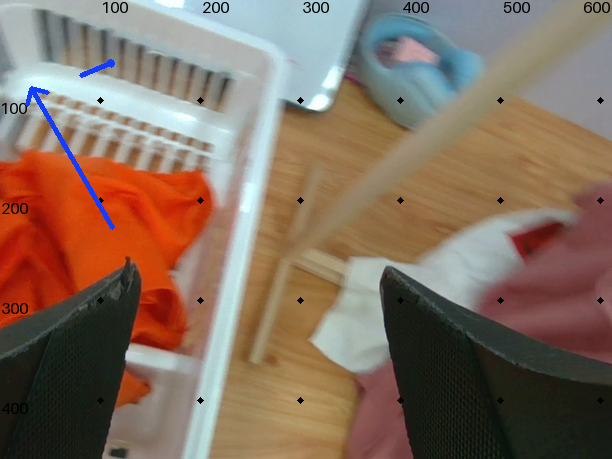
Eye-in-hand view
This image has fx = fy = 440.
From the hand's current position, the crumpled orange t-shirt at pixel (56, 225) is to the left.
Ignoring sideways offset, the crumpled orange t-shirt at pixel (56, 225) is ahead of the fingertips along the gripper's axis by 139 mm.
